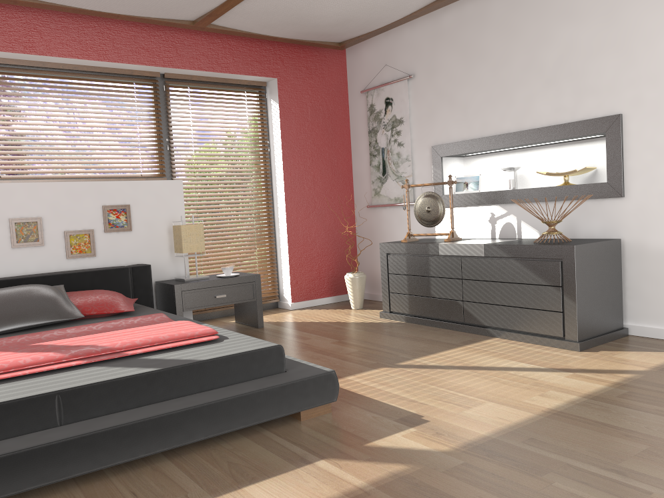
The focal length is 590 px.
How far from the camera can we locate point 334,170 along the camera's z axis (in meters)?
5.70

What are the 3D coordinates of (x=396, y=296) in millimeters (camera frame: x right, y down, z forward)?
(500, 370, 4622)

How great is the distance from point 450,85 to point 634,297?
2139 mm

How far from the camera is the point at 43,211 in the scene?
4.11m

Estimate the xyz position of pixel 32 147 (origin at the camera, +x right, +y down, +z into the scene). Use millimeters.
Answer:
(-2191, -742, 4322)

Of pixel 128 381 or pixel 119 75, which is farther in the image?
pixel 119 75

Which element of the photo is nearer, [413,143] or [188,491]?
[188,491]

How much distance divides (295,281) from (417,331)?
1608mm

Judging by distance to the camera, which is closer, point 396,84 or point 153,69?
point 153,69

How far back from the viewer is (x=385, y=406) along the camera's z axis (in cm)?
263

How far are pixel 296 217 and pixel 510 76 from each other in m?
2.22

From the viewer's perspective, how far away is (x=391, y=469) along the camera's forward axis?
199 cm

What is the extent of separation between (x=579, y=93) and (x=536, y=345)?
1.66 meters

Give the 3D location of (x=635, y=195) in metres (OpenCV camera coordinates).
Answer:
(1.85, -0.33, 3.61)

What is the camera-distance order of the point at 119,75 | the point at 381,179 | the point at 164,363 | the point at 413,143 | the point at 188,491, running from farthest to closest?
the point at 381,179
the point at 413,143
the point at 119,75
the point at 164,363
the point at 188,491

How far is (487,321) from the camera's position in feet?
12.8

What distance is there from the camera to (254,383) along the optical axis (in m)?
2.45

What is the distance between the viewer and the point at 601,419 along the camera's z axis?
7.63 feet

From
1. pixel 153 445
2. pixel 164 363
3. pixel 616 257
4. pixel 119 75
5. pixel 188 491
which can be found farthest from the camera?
pixel 119 75

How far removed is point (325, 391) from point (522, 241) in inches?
78.3

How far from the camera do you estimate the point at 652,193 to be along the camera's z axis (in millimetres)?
3530

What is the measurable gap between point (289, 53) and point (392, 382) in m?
3.50

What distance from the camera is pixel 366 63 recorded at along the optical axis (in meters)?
5.53
